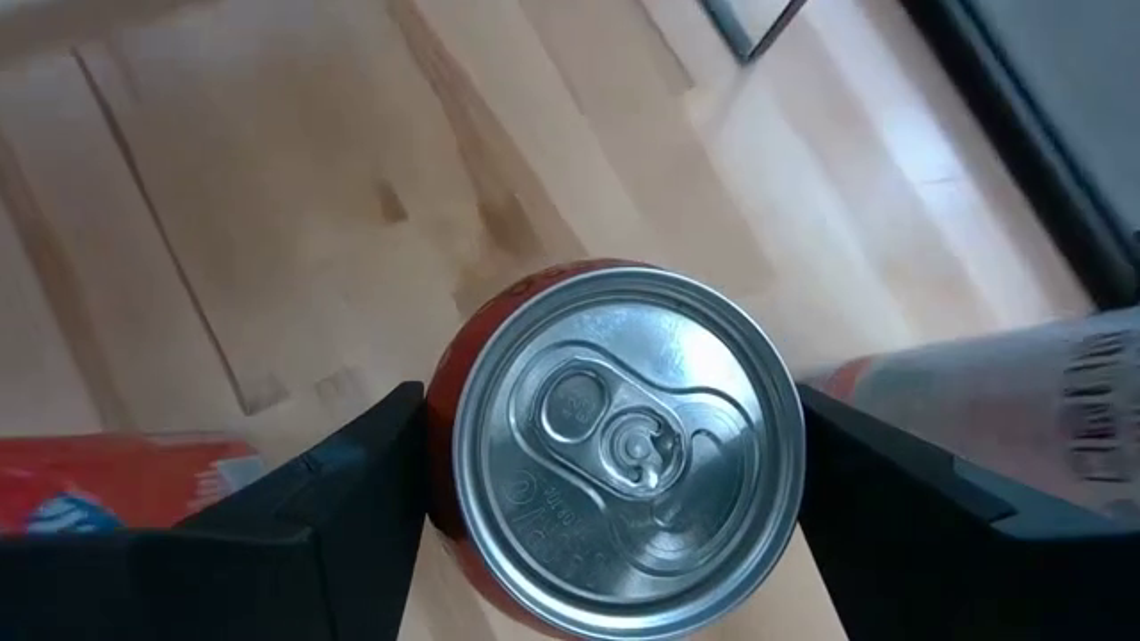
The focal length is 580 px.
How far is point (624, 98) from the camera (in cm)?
26.5
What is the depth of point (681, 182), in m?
0.262
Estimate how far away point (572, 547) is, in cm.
8.7
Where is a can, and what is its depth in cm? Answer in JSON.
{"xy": [615, 415], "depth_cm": 9.1}
